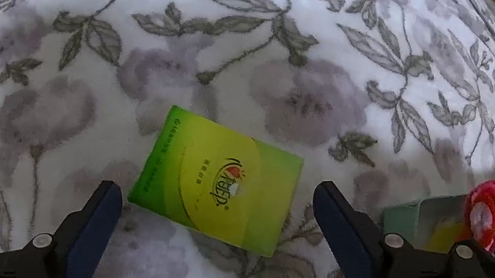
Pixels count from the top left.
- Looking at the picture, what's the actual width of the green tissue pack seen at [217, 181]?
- 1.7 inches.
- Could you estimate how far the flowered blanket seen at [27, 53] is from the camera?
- 5.9 inches.
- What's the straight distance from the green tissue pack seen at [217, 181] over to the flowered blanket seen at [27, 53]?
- 5.8 inches.
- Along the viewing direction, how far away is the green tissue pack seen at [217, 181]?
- 4.2 inches.
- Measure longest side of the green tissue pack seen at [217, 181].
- 2.4 inches.
